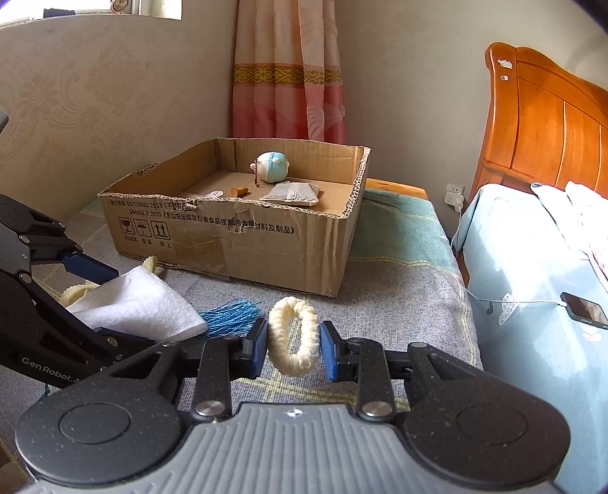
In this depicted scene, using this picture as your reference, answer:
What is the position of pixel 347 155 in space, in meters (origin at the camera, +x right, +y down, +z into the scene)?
(0.076, -0.153, 0.388)

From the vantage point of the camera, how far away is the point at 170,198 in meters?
0.214

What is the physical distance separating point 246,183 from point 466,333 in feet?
1.131

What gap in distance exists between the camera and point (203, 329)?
0.183 metres

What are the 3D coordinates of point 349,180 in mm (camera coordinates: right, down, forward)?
(82, -120, 409)

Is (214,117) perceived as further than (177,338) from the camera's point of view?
Yes

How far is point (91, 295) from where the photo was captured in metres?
0.177

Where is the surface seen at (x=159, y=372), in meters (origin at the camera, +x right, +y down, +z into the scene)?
(-0.041, 0.034, 0.074)

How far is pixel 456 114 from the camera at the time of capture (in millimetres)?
923

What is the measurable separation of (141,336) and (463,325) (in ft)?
0.815

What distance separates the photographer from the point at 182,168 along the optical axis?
0.365 meters

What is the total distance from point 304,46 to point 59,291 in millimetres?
845

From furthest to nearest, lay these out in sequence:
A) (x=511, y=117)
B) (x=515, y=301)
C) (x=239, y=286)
(x=511, y=117)
(x=515, y=301)
(x=239, y=286)

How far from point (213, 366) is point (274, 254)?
0.460ft

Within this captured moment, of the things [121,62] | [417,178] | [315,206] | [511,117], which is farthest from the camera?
[417,178]

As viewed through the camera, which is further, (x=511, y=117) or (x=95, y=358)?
(x=511, y=117)

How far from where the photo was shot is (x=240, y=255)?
227 mm

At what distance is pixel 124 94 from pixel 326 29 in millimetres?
674

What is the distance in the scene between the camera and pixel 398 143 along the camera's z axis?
1081 millimetres

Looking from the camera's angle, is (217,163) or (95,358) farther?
(217,163)

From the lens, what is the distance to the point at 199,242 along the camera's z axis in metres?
0.232

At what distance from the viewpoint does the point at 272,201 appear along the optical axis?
0.311 m

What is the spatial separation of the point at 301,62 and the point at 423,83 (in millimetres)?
560
